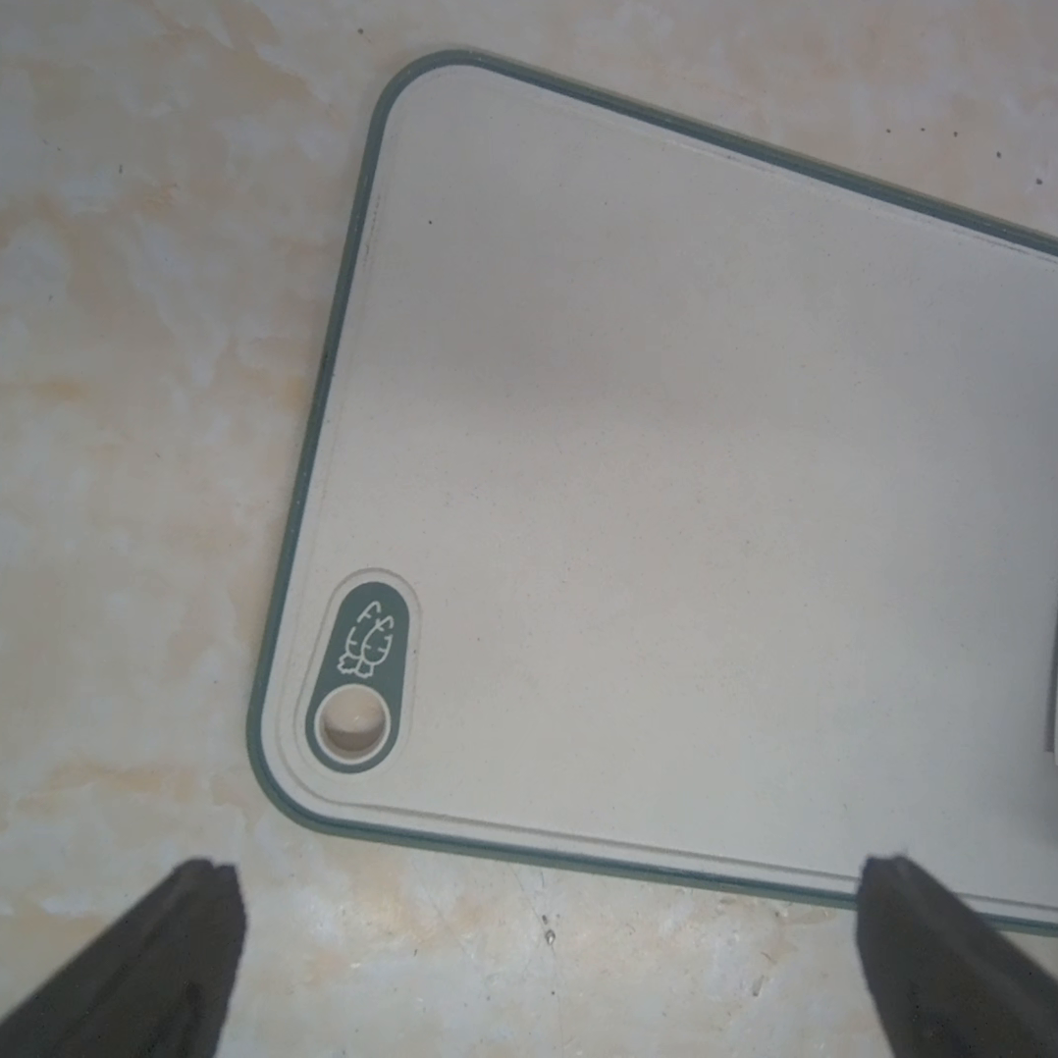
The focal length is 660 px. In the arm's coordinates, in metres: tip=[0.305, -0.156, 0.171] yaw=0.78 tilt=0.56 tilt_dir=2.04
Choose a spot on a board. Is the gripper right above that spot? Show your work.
Board: at (683, 492)
Where the gripper would land: (435, 647)
Error right in the picture ≈ 0.100 m
Error up in the picture ≈ 0.054 m
Picture right, in the arm's axes = (cos(yaw), sin(yaw)) = (cos(0.78), sin(0.78)) = (0.711, 0.703)
Picture up, in the arm's axes = (-sin(yaw), cos(yaw)) = (-0.703, 0.711)
Move = error right × picture right + error up × picture up = 0.100 × (0.711, 0.703) + 0.054 × (-0.703, 0.711) = (0.033, 0.109) m
Target = tip + move = (0.305, -0.156) + (0.033, 0.109) = (0.338, -0.047) m
Length of the move = √(0.033² + 0.109²) = 0.114 m
Lined up (within 0.02 m)? 0.114 ≥ 0.02, so no
